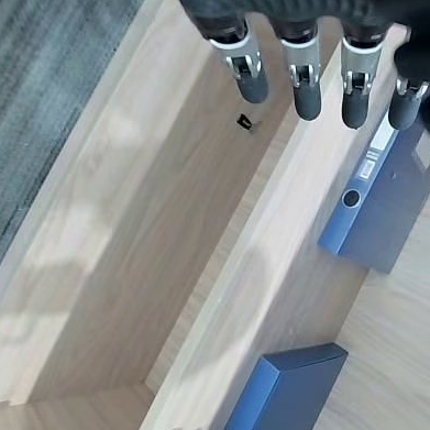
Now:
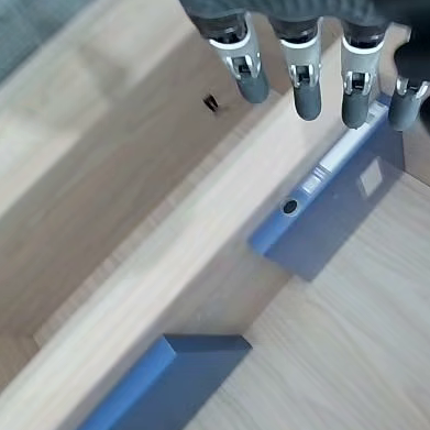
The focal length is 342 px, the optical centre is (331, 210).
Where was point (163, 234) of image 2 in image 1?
[237, 255]
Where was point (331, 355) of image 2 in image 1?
out of view
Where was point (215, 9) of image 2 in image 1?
on the gripper
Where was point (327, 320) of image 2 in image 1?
[418, 309]
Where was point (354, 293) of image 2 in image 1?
out of view
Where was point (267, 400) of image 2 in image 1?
[378, 403]
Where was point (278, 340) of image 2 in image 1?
[372, 339]
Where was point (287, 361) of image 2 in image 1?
[387, 359]
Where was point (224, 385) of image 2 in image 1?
[330, 395]
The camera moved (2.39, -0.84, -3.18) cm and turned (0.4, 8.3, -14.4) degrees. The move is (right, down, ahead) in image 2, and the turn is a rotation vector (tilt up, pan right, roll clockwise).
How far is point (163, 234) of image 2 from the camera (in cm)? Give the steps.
Match in image 1: (237, 255)
Lens distortion: small
With the camera's turn undone = (237, 255) rotated by (-0.4, -8.3, 14.4) degrees = (172, 227)
Parallax in x = 172 - 163 = 9 px, too small to triangulate
Depth by eye ≈ 36.3 cm
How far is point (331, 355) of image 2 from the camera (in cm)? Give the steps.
Match in image 1: out of view, so can't triangulate
Depth by eye ≈ 59.9 cm
